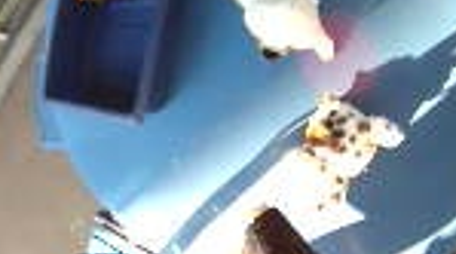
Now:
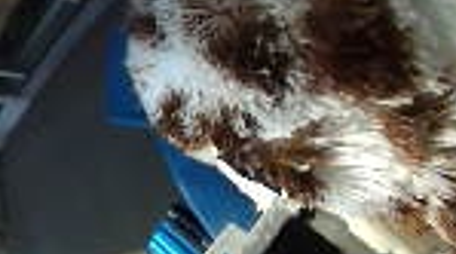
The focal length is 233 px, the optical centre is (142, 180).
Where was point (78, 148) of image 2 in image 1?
[30, 181]
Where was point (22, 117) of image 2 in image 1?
out of view
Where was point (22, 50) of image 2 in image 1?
out of view
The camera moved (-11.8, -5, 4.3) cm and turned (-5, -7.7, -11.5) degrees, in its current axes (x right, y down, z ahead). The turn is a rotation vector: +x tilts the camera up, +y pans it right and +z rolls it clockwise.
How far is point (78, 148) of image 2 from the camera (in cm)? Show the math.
Match in image 1: (30, 181)
Lens distortion: too large to triangulate
Depth: about 201.1 cm
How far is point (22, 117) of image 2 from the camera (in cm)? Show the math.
Match in image 1: out of view, so can't triangulate
Depth: about 282.2 cm
